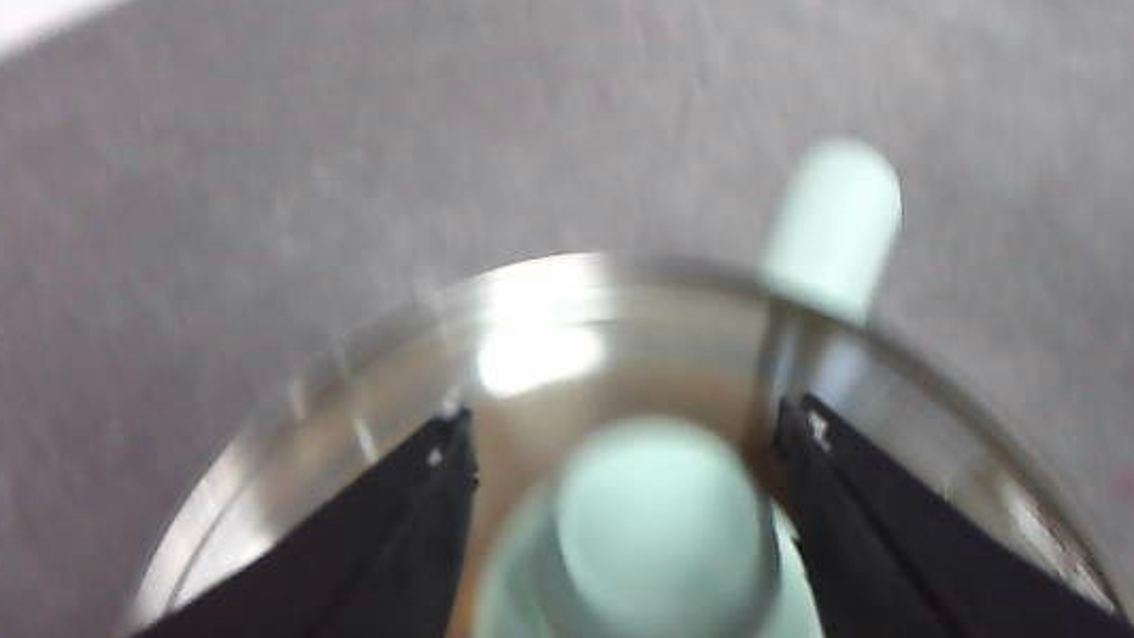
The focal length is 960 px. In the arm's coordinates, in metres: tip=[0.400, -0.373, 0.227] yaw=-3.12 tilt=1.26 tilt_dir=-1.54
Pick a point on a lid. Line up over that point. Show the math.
Lid: at (364, 392)
Spot straight below the gripper: (641, 454)
Offset right in the image: about -0.053 m
Offset up in the image: about 0.044 m
Image right, in the arm's axes = (cos(yaw), sin(yaw)) = (cos(-3.12), sin(-3.12)) = (-1.000, -0.022)
Image up, in the arm's axes = (-sin(yaw), cos(yaw)) = (0.022, -1.000)
Move = offset right * image right + offset up * image up = -0.053 * (-1.000, -0.022) + 0.044 * (0.022, -1.000) = (0.054, -0.043) m
Goal = tip + move = (0.400, -0.373) + (0.054, -0.043) = (0.454, -0.416) m
Length of the move = sqrt(0.054^2 + (-0.043)^2) = 0.069 m
Lined up before moving (within 0.02 m)? 0.069 >= 0.02, so no
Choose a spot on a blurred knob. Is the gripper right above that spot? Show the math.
Blurred knob: at (649, 560)
Spot straight below the gripper: (641, 454)
Offset right in the image: about 0.002 m
Offset up in the image: about -0.013 m
Image right, in the arm's axes = (cos(yaw), sin(yaw)) = (cos(-3.12), sin(-3.12)) = (-1.000, -0.022)
Image up, in the arm's axes = (-sin(yaw), cos(yaw)) = (0.022, -1.000)
Move = offset right * image right + offset up * image up = 0.002 * (-1.000, -0.022) + (-0.013) * (0.022, -1.000) = (-0.002, 0.013) m
Goal = tip + move = (0.400, -0.373) + (-0.002, 0.013) = (0.398, -0.360) m
Length of the move = sqrt((-0.002)^2 + 0.013^2) = 0.013 m
Lined up (within 0.02 m)? 0.013 < 0.02, so yes
